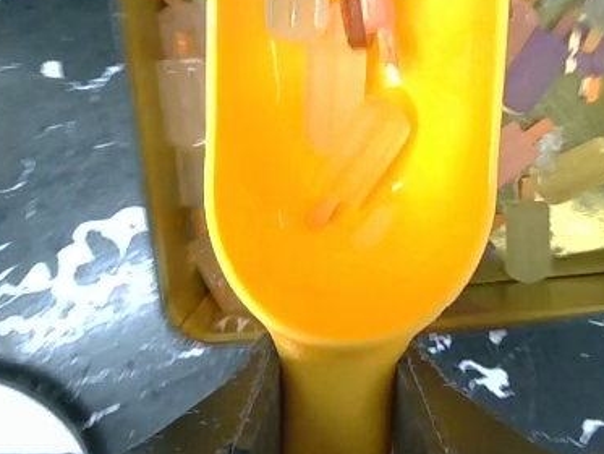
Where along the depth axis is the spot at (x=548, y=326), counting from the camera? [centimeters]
23.5 centimeters.
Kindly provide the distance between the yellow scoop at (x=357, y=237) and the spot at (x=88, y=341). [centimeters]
14.4 centimeters.
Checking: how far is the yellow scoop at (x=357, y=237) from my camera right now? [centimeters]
12.2 centimeters.
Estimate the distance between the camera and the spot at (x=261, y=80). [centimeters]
12.3 centimeters.
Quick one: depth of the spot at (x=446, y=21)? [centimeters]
11.9 centimeters.
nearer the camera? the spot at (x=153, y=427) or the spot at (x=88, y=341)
The spot at (x=153, y=427).
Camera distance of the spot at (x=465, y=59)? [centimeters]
11.8 centimeters.
